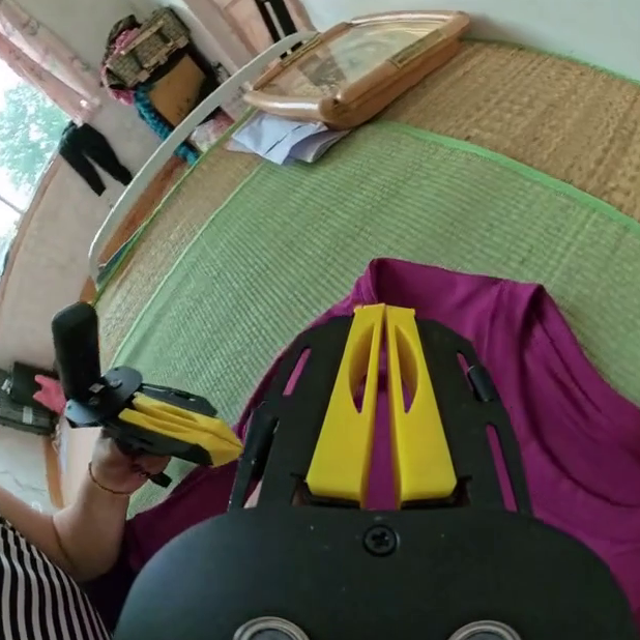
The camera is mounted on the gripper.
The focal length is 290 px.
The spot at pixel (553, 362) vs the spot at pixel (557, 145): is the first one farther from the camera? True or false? False
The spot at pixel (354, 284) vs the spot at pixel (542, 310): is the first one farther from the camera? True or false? True
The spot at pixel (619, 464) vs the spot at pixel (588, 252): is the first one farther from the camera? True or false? False
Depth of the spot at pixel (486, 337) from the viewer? Approximately 7.3 in
